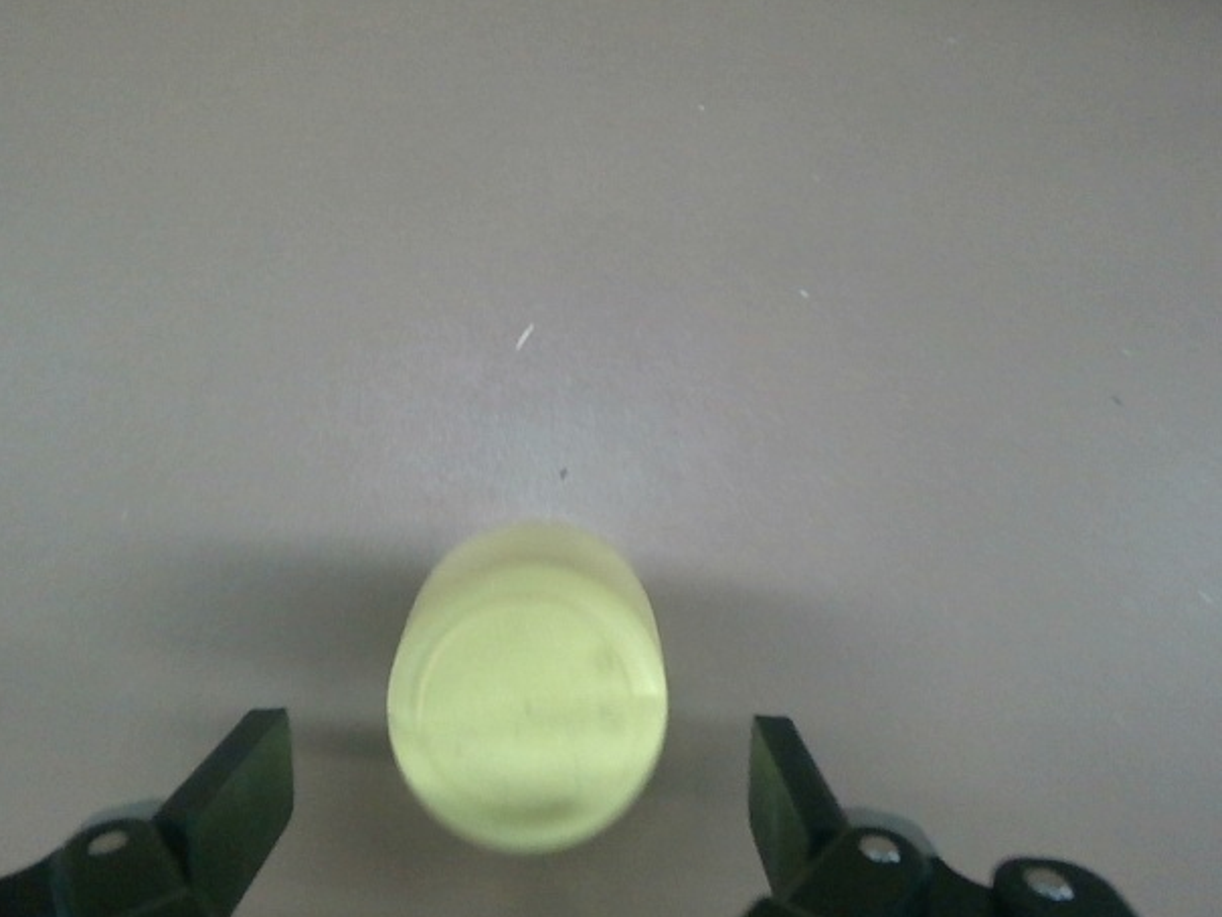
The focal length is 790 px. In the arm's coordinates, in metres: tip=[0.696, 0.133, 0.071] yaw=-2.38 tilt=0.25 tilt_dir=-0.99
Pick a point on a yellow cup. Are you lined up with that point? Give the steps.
Yellow cup: at (529, 683)
Spot straight below the gripper: (528, 735)
Offset right in the picture ~ 0.000 m
Offset up in the picture ~ 0.013 m
Picture right, in the arm's axes = (cos(yaw), sin(yaw)) = (cos(-2.38), sin(-2.38)) = (-0.724, -0.690)
Picture up, in the arm's axes = (-sin(yaw), cos(yaw)) = (0.690, -0.724)
Move = offset right * picture right + offset up * picture up = 0.000 * (-0.724, -0.690) + 0.013 * (0.690, -0.724) = (0.009, -0.009) m
New position = tip + move = (0.696, 0.133) + (0.009, -0.009) = (0.705, 0.124) m
Length of the move = sqrt(0.009**2 + (-0.009)**2) = 0.013 m
Lined up (within 0.02 m)? 0.013 < 0.02, so yes
